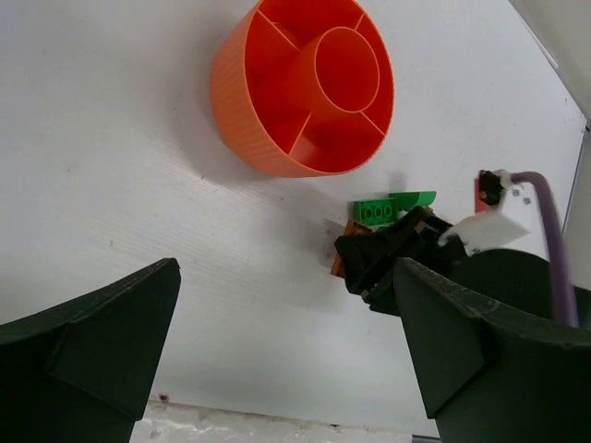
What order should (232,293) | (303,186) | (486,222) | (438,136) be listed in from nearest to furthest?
(486,222) → (232,293) → (303,186) → (438,136)

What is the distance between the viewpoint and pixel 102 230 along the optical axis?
0.29 metres

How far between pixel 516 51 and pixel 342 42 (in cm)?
50.0

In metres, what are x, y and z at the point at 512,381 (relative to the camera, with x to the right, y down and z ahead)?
(0.041, 0.030, 0.069)

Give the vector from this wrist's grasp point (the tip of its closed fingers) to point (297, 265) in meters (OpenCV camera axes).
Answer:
(0.005, 0.025, 0.241)

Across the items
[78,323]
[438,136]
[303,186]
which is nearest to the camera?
[78,323]

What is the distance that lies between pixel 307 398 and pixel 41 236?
30.9cm

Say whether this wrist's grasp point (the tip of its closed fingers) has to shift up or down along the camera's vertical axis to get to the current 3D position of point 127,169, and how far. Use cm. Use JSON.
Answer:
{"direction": "up", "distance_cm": 6.3}

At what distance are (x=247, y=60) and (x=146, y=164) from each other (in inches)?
4.82

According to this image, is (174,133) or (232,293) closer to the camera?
(174,133)

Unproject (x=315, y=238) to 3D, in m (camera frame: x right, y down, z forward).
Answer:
(0.019, 0.013, 0.401)

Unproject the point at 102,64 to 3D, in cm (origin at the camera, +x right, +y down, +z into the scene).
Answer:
(-15.4, -12.8, 28.1)

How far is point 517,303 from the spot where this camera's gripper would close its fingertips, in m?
0.13

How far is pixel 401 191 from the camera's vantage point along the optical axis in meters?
0.47

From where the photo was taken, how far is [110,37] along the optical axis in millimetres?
283

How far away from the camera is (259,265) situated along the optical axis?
36.6 centimetres

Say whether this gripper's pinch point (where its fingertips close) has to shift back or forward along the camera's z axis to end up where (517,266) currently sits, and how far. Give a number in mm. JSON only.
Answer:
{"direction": "forward", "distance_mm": 52}

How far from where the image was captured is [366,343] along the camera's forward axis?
45.1 cm

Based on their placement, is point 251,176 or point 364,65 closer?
point 364,65

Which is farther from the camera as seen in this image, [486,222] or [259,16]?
[486,222]

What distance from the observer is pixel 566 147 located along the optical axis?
2.393 feet

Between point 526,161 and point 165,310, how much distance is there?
0.70 metres

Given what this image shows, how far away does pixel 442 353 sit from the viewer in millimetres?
102

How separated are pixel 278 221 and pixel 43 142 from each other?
0.21 meters

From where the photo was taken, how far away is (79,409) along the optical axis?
0.274 ft

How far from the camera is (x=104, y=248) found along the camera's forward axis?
28.9 cm

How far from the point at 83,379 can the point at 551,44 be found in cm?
87.5
